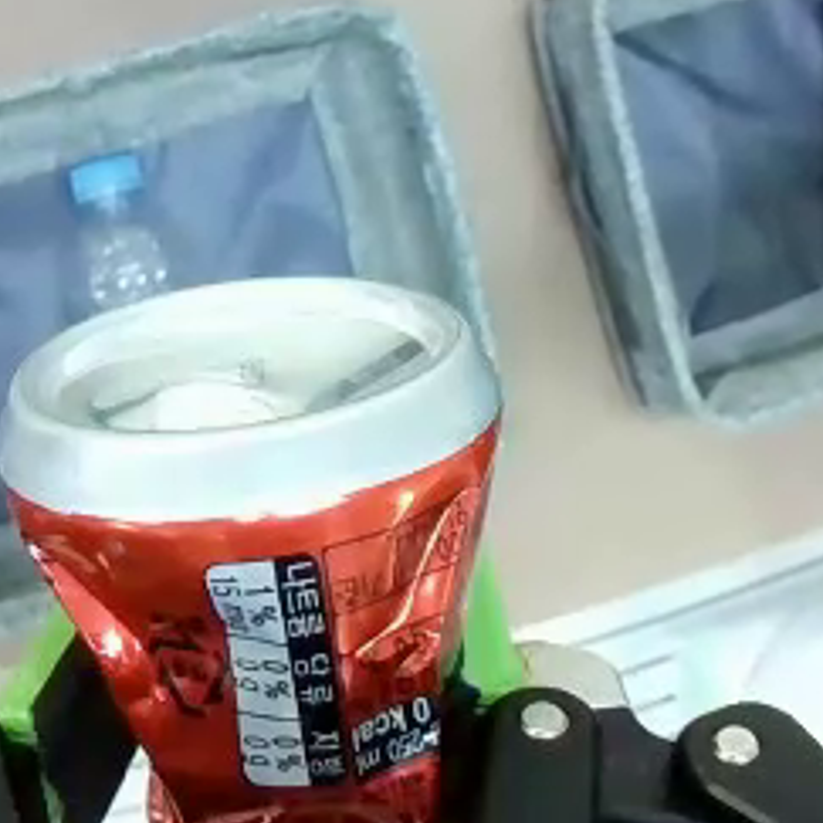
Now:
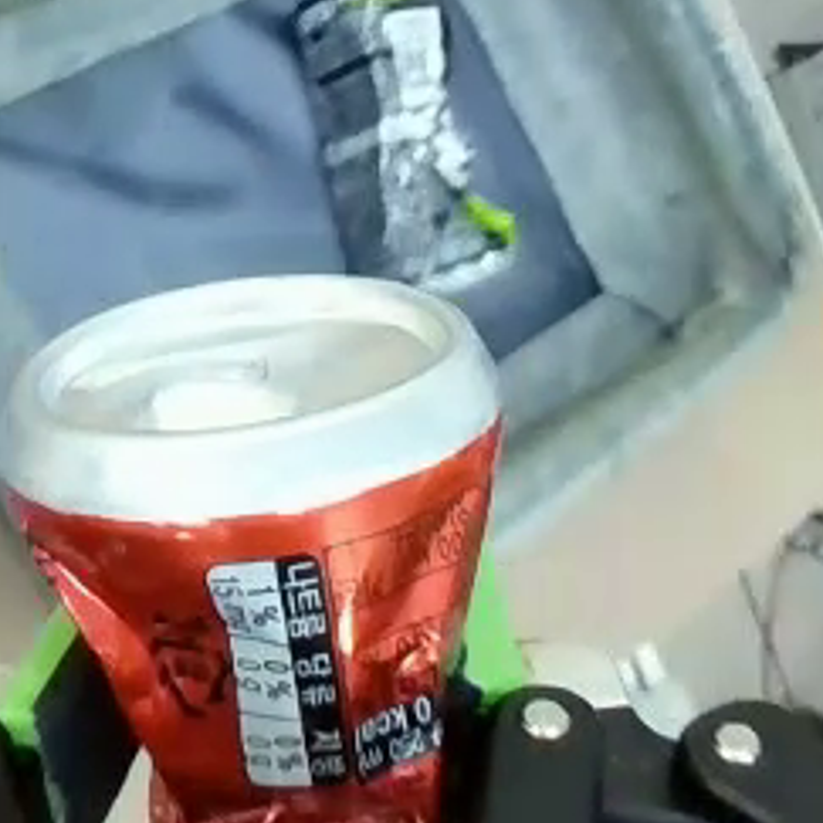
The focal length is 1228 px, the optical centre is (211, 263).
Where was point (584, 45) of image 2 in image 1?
out of view
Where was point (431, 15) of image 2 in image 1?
out of view
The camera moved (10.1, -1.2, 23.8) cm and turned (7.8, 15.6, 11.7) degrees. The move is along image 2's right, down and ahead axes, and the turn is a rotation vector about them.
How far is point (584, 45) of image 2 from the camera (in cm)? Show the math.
Same point in image 1: out of view, so can't triangulate
Depth ≈ 46.0 cm
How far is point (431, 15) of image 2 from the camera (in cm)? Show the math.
Same point in image 1: out of view, so can't triangulate
Depth ≈ 40.6 cm
